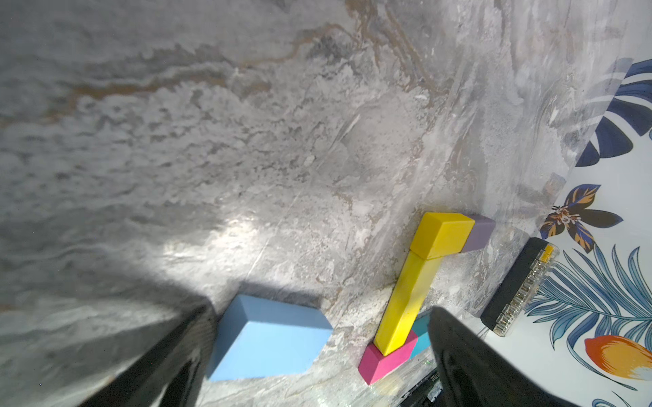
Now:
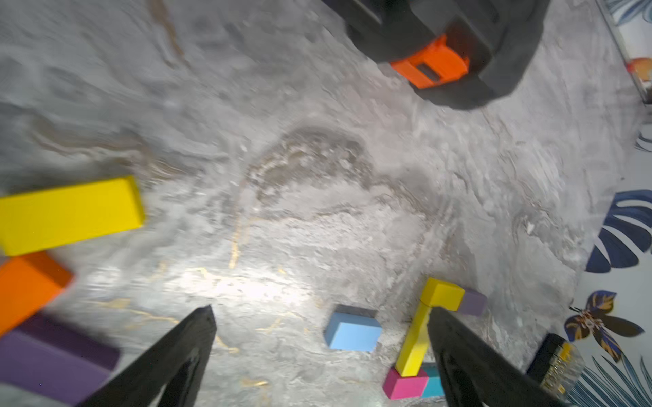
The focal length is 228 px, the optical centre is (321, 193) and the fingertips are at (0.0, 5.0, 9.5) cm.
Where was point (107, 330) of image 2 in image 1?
out of view
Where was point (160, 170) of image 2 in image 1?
out of view
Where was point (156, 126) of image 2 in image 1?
out of view
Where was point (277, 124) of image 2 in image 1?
out of view
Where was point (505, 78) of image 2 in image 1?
out of view
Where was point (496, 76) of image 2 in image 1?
out of view
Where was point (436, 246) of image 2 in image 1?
[441, 157]
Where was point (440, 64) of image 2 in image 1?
out of view
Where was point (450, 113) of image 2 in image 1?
out of view
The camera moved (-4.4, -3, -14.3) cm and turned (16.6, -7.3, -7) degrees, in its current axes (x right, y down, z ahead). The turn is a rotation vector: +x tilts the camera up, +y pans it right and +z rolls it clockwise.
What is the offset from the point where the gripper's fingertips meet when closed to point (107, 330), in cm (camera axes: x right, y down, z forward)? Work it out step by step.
In image 1: out of view, so can't triangulate
Depth by eye ≈ 15.6 cm
Right of the camera ≈ -14.6 cm
Down from the camera ≈ 8.8 cm
Offset = (right, down, depth) - fingertips = (-14.6, 8.8, 15.6) - (0.0, 5.0, 9.5) = (-14.6, 3.8, 6.1) cm
Between the fingers? no
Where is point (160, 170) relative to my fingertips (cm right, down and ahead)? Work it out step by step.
In image 1: out of view, so can't triangulate
Depth by eye ≈ 15.2 cm
Right of the camera = (x - centre x) · depth / focal length = (160 - 321) · 15.2 / 228 = -10.7 cm
Down from the camera = (y - centre y) · depth / focal length = (170 - 193) · 15.2 / 228 = -1.5 cm
Offset = (right, down, depth) - fingertips = (-10.7, -1.5, 15.2) - (0.0, 5.0, 9.5) = (-10.7, -6.5, 5.7) cm
Between the fingers? no
